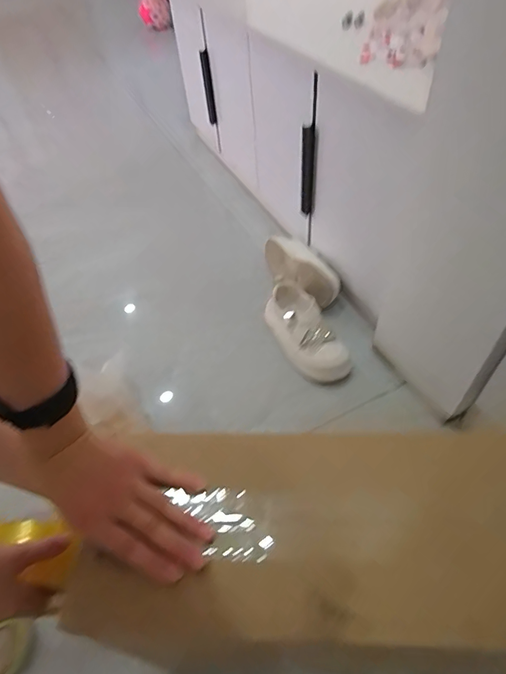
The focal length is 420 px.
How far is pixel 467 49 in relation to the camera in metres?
0.525

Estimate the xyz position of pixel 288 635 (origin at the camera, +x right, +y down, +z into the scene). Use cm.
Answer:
(2.5, 21.0, 29.4)

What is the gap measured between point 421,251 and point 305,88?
381 mm

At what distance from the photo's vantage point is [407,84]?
0.652 meters

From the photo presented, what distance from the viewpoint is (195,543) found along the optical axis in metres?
0.340

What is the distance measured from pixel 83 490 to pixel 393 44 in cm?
82.9

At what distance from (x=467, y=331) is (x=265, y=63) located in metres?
0.695

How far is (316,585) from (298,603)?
19 millimetres

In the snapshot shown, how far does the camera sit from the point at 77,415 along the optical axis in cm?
38.1

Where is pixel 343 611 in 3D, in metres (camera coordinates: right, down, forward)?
(0.066, 0.199, 0.304)

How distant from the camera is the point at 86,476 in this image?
35.6cm

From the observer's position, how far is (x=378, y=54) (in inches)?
27.89

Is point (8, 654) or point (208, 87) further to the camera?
point (208, 87)

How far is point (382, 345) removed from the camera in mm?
908

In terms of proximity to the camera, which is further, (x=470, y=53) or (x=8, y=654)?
(x=8, y=654)

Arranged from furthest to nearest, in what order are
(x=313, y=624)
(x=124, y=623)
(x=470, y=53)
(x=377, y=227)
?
(x=377, y=227) → (x=124, y=623) → (x=470, y=53) → (x=313, y=624)

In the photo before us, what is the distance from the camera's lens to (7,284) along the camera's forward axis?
0.875 ft

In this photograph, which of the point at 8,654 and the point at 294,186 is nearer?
the point at 8,654

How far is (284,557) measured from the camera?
330 mm

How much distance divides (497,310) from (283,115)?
596 mm

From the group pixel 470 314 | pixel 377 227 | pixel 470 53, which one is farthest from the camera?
pixel 377 227

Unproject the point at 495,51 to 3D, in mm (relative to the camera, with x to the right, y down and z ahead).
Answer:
(287, -338, 496)

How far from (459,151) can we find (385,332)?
1.258ft
